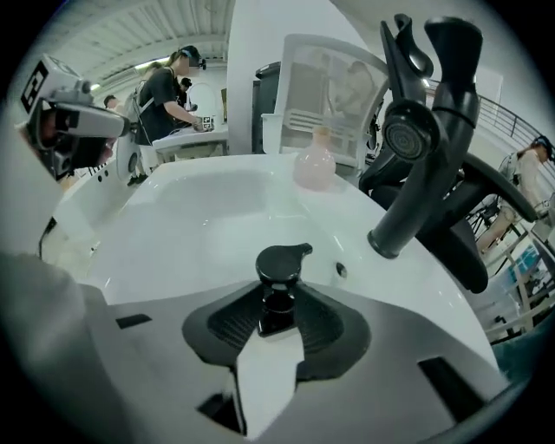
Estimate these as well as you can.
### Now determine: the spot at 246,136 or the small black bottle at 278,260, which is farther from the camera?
My answer is the spot at 246,136.

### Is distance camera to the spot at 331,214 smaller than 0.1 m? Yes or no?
no

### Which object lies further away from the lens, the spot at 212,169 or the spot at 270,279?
The spot at 212,169, I'd say.

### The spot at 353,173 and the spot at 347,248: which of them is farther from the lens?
The spot at 353,173 is farther.

